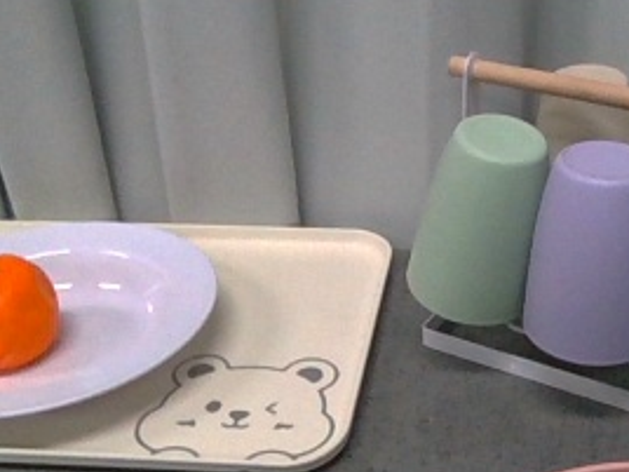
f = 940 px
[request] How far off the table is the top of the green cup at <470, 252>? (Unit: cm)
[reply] 16.1 cm
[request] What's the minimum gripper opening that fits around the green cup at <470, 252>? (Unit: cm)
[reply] 6.4 cm
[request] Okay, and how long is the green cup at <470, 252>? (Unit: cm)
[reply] 11.9 cm
